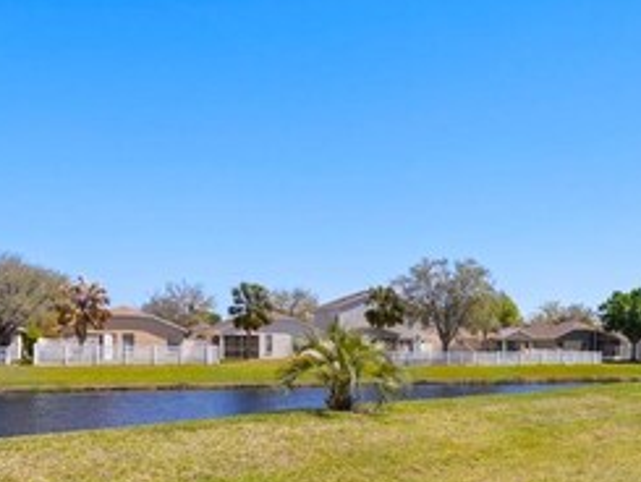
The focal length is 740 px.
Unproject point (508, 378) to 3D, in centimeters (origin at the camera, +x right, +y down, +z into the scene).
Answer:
(1032, 752, 3888)

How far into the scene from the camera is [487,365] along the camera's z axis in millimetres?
51054

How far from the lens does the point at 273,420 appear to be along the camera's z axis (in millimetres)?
12129

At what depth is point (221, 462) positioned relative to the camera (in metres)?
9.40

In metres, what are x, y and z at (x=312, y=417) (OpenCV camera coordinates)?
(-0.08, 2.98, 12.38)

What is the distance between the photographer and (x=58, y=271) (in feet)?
189

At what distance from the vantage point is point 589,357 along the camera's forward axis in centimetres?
5742

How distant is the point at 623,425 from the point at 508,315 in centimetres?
6293

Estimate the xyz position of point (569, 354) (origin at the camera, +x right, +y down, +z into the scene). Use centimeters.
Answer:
(2027, 922, 5721)

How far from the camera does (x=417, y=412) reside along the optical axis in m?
13.7

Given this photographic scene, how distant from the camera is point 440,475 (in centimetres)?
911

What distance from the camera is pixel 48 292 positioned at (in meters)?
55.0

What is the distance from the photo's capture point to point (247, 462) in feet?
31.0
